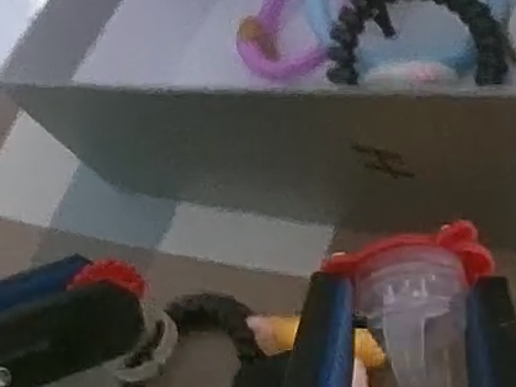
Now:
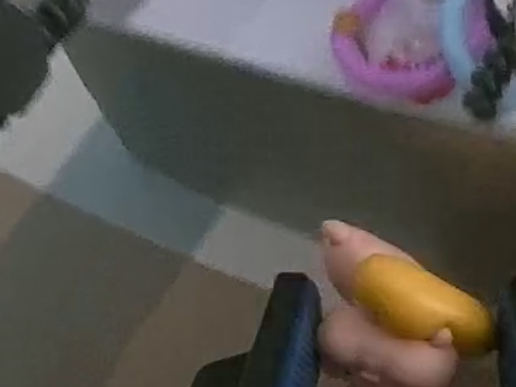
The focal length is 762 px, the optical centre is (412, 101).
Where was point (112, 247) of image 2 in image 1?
[103, 256]
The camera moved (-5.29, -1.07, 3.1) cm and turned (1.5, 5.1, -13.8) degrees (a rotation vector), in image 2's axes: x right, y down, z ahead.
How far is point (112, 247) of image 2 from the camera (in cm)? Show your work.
Same point in image 1: (103, 256)
Lens distortion: too large to triangulate
Depth ~ 19.7 cm
